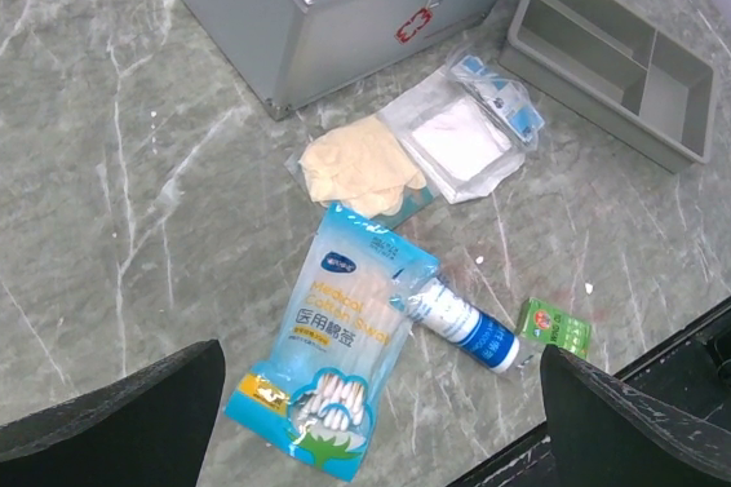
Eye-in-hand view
Operator: gap between jaw tips and the swab packet located at (306, 394), in cm? Reply in plain English.
Robot: I estimate 21.2 cm.
